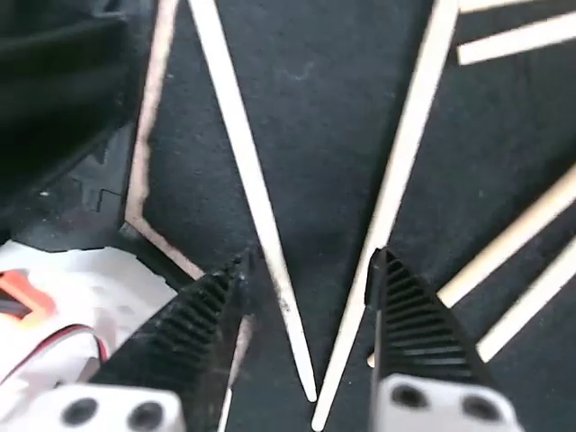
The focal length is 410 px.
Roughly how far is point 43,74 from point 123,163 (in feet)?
0.152

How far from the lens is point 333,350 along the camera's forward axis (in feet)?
0.536

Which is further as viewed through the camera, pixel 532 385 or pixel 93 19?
pixel 532 385

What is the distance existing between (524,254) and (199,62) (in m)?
0.117

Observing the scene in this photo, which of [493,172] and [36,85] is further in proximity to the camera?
[493,172]

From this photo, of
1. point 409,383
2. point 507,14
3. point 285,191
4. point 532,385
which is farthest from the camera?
point 532,385

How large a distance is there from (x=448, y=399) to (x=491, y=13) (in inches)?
3.48

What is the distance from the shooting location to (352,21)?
0.103 meters

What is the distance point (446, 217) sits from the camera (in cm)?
12.9

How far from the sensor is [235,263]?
0.122 meters

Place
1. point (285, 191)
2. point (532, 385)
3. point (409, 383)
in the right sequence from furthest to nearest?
point (532, 385)
point (285, 191)
point (409, 383)

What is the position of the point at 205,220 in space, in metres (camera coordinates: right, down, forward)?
(-0.026, 0.003, 0.138)

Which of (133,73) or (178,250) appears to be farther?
(178,250)

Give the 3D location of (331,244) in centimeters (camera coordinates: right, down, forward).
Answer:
(1.6, 1.2, 13.8)

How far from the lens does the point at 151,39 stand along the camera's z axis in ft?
0.357

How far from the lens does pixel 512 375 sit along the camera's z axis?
162 millimetres

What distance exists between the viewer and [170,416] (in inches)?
2.84

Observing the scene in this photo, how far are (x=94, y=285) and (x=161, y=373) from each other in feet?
0.208

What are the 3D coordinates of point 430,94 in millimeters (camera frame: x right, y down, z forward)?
(40, -31, 110)

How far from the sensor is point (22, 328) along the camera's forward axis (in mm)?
139

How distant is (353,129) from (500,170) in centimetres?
4.5

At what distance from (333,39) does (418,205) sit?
0.184 ft

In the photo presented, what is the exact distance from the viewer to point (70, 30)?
0.088 metres
